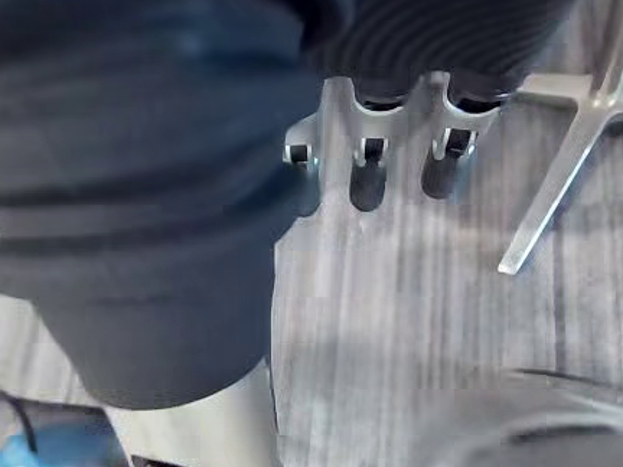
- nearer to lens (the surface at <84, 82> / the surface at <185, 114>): surface at <185, 114>
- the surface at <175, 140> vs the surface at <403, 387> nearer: surface at <175, 140>
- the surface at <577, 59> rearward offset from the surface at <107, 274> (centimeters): 53.1
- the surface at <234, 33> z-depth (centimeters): 7.2
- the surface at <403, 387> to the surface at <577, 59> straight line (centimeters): 52.2
